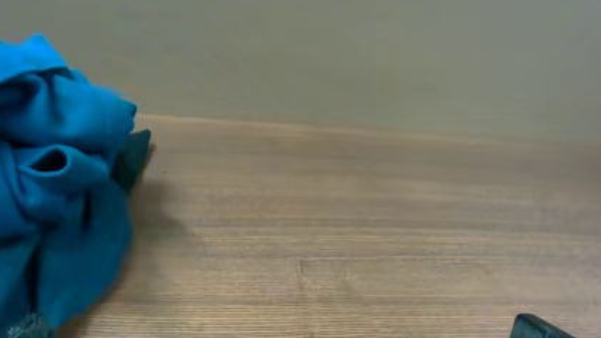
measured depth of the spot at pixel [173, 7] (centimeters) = 53.7
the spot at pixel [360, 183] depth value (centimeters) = 51.5
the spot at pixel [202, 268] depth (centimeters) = 36.0
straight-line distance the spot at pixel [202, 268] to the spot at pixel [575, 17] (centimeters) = 56.8
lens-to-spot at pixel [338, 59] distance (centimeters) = 59.7
